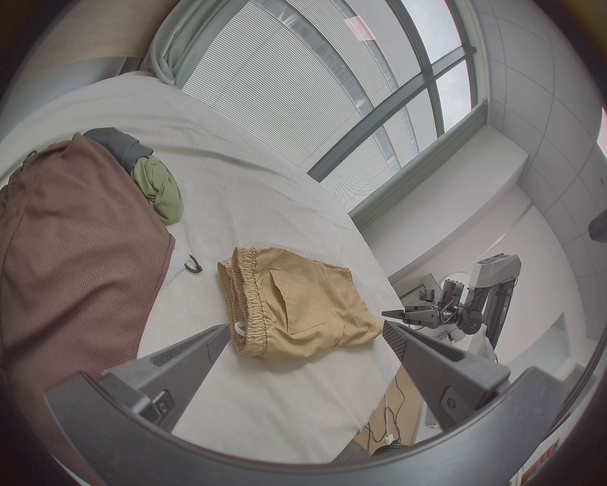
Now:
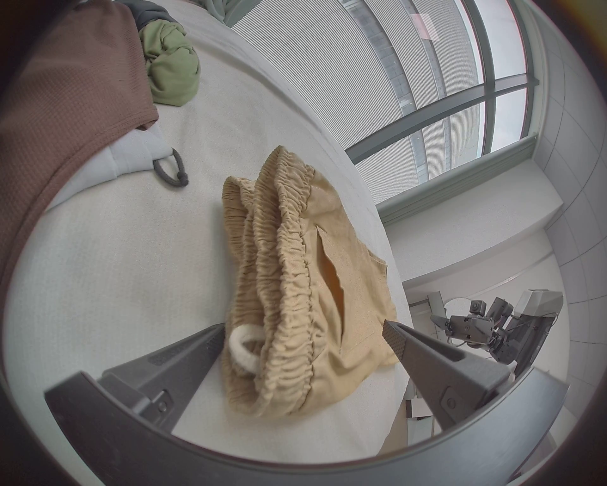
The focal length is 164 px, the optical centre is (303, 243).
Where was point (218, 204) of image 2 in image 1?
[217, 273]
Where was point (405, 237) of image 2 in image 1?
[389, 229]
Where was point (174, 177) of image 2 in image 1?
[195, 268]
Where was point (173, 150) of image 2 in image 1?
[189, 255]
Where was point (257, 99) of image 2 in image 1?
[220, 181]
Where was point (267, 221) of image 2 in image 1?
[239, 281]
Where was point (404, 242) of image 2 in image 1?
[389, 234]
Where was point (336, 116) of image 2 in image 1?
[294, 143]
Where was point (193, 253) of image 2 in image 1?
[213, 298]
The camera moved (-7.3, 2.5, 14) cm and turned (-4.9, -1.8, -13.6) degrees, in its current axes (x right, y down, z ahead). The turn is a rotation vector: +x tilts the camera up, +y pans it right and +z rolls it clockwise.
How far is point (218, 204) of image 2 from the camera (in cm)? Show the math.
In image 1: (217, 273)
Lens distortion: too large to triangulate
Depth by eye: about 11.5 cm
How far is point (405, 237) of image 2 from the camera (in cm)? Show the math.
In image 1: (389, 229)
Lens distortion: too large to triangulate
Depth by eye: about 191.9 cm
